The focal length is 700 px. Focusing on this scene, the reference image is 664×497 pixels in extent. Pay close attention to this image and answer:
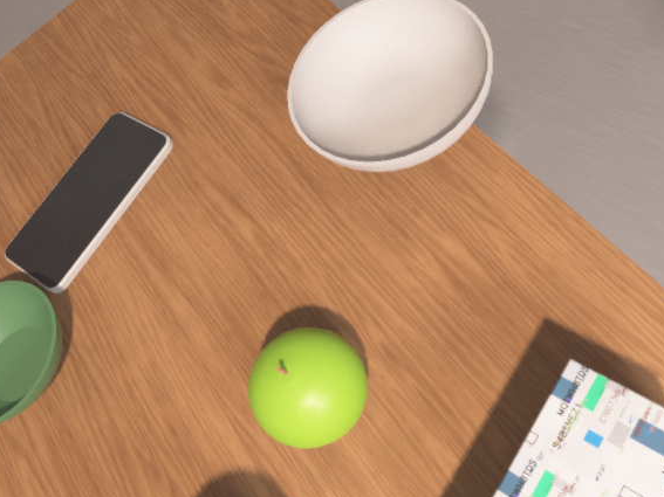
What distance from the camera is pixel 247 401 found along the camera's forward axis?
1.493 feet

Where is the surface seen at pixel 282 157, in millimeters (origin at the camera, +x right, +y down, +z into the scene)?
(-36, -68, 527)

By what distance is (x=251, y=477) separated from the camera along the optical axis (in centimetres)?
43.3

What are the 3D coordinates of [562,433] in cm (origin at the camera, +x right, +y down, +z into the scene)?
(10.6, 8.5, 31.3)

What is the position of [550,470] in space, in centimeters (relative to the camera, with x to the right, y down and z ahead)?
(9.9, 10.1, 30.8)

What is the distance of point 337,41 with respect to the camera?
51.9cm

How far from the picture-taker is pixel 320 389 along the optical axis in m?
0.377

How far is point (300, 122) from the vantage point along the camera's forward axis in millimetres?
489

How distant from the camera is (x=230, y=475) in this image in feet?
1.439

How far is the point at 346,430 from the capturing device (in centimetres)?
39.4

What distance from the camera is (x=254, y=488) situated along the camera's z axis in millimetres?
430

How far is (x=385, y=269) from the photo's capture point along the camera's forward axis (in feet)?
1.505
